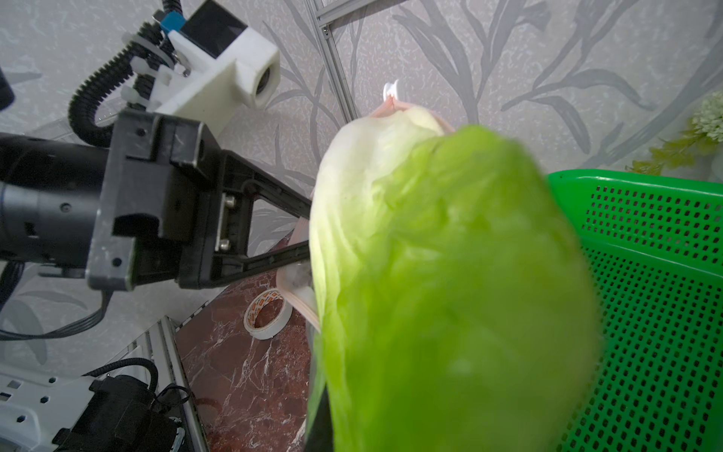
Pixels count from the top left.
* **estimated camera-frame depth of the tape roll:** 47 cm.
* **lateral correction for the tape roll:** 16 cm left.
